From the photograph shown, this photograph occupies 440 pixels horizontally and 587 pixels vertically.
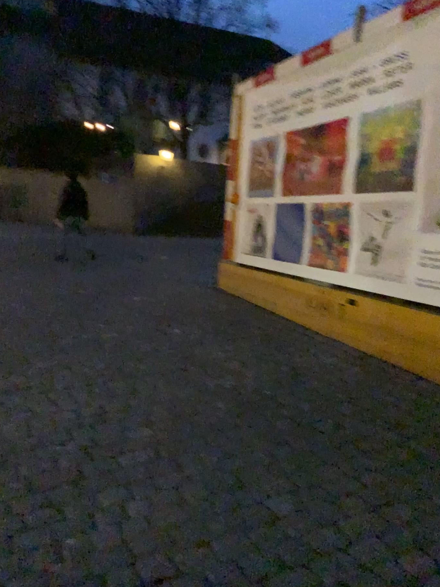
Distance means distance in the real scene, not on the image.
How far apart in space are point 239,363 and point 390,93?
2337mm

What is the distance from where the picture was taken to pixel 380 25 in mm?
3950

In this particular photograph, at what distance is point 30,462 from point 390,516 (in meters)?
1.63

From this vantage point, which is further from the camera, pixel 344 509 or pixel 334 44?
pixel 334 44

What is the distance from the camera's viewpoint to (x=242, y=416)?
2.98 meters

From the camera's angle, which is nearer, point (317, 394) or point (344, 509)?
point (344, 509)

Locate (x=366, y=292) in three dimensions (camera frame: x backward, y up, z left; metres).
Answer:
(-4.17, 0.01, -1.18)

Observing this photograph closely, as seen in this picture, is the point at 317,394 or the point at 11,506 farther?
the point at 317,394

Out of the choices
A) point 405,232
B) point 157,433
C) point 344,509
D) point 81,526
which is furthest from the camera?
point 405,232

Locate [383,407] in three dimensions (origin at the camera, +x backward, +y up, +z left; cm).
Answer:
(-312, -68, -98)

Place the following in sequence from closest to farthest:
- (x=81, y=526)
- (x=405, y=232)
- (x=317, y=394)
1. (x=81, y=526)
2. (x=317, y=394)
3. (x=405, y=232)

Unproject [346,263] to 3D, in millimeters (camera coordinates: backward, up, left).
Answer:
(-4441, 258, -1088)

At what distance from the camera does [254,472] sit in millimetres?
2412

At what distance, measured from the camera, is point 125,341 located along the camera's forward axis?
14.4 feet

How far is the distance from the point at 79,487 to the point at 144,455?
369mm

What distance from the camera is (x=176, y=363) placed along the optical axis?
153 inches

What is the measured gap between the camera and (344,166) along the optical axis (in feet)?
14.4

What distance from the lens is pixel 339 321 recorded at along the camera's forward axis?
4.42 m

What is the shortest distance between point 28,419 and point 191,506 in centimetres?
123

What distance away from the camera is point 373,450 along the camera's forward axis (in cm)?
263

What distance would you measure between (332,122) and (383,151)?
0.78 m

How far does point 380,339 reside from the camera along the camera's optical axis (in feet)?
13.0

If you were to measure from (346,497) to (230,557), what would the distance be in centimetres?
64
